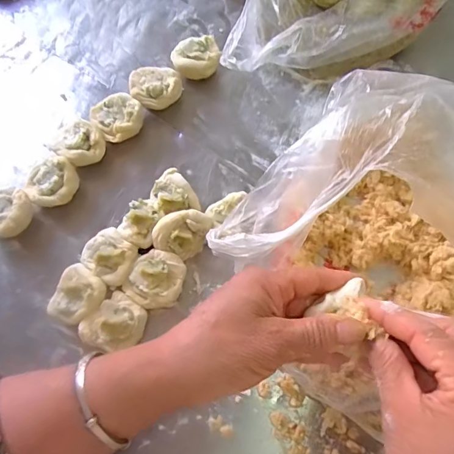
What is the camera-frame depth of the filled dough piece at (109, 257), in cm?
37.9
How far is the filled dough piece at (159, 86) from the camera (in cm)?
43.7
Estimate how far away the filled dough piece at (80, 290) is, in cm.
36.5
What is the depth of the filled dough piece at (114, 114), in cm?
42.4
